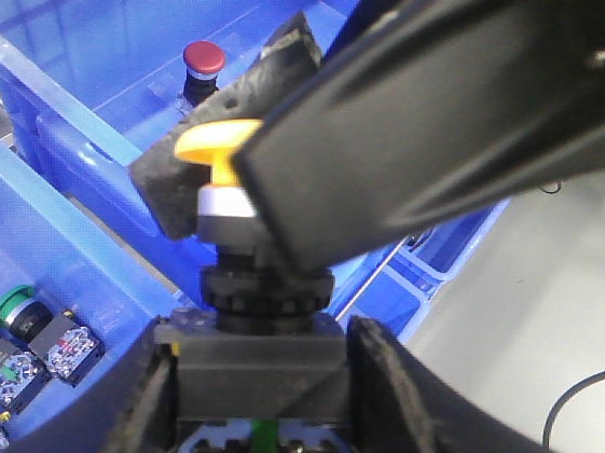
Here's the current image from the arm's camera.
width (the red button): 1.4 inches
